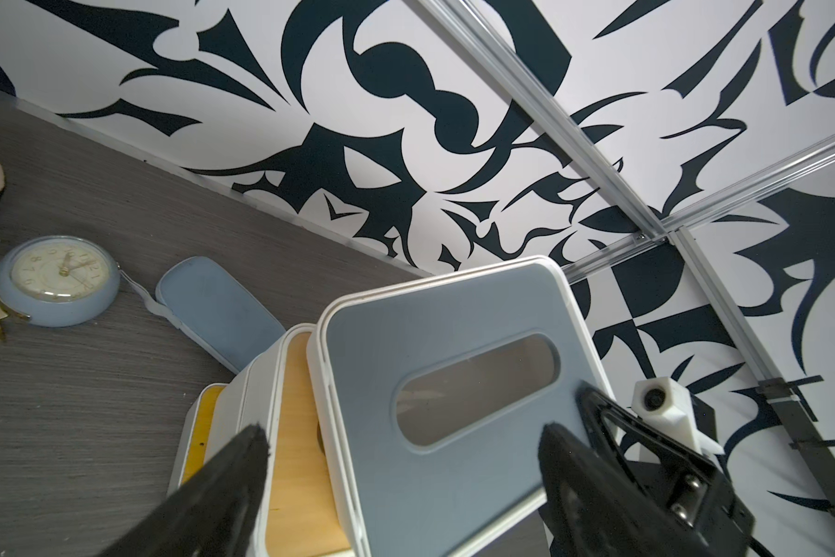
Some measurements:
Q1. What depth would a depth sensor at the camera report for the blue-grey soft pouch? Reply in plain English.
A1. It's 39.4cm away.

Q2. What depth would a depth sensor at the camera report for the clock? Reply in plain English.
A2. It's 30.8cm away.

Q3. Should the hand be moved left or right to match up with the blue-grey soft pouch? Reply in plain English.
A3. Should be left.

